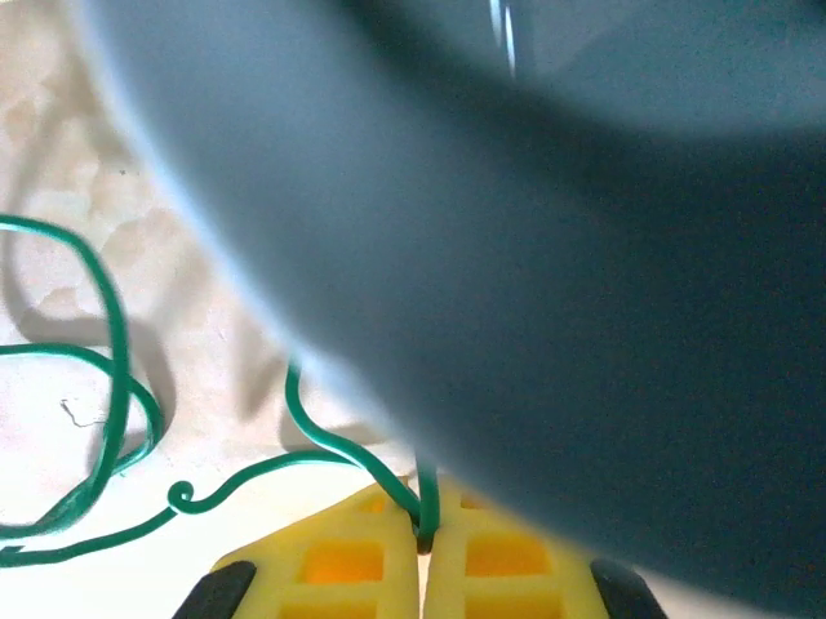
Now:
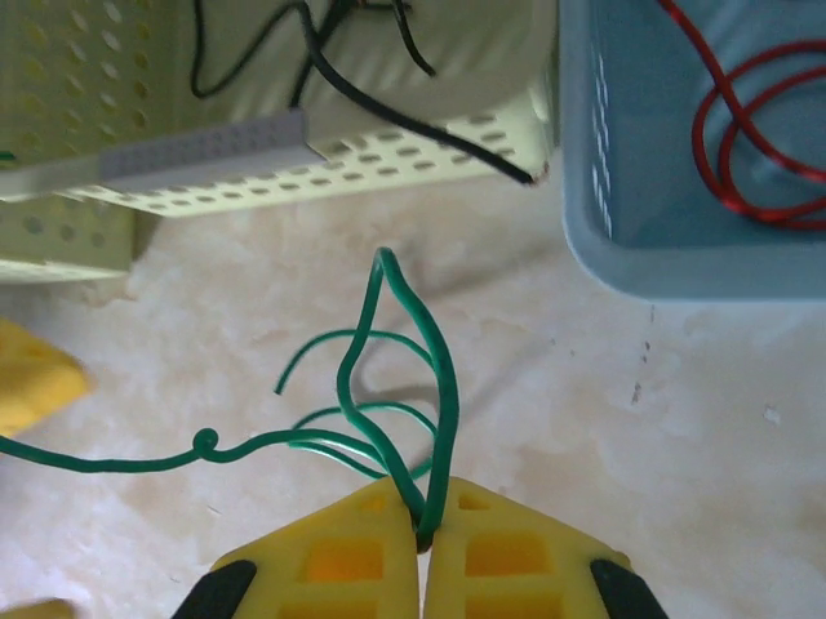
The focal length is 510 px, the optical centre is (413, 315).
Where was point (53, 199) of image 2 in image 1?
out of view
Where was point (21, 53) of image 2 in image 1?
out of view
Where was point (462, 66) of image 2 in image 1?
out of view
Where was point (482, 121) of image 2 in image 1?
out of view
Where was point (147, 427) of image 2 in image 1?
out of view
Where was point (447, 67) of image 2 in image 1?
out of view
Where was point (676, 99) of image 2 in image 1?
out of view
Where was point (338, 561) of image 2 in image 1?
on the gripper
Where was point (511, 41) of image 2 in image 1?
out of view
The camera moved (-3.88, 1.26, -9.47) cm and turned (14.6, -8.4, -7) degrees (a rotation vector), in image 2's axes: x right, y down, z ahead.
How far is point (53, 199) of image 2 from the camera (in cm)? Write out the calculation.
In image 1: out of view, so can't triangulate
Depth by eye: about 22.2 cm
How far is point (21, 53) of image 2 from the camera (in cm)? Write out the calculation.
In image 1: out of view, so can't triangulate
Depth by eye: about 19.8 cm
